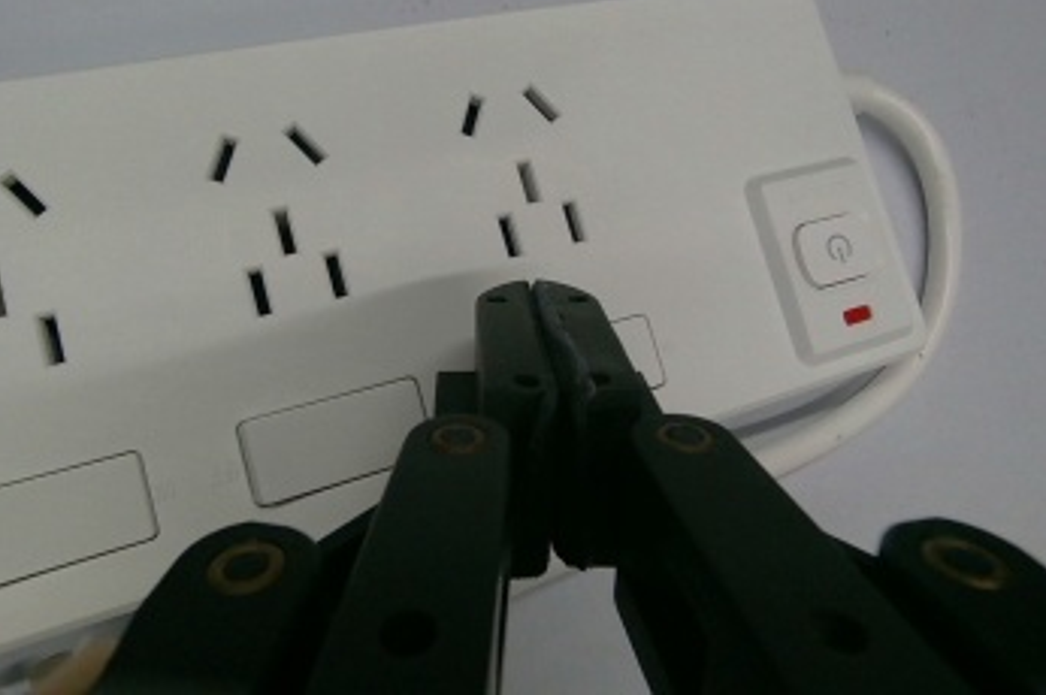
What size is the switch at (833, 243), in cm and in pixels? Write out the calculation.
True size ≈ 1.2 cm
Edge pixels: (827, 218), (842, 279)
Apparent size = √((842 − 827)² + (279 − 218)²) = 63 px
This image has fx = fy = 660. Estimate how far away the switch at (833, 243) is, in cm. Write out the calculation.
Distance = focal length × true size / apparent size = 660 × 1.2 / 63 = 12.6 cm
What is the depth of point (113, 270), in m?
0.103
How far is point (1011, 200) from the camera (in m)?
0.174
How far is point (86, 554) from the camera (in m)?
0.096
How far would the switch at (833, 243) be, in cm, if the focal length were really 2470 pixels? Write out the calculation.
Distance = focal length × true size / apparent size = 2470 × 1.2 / 63 = 47.0 cm
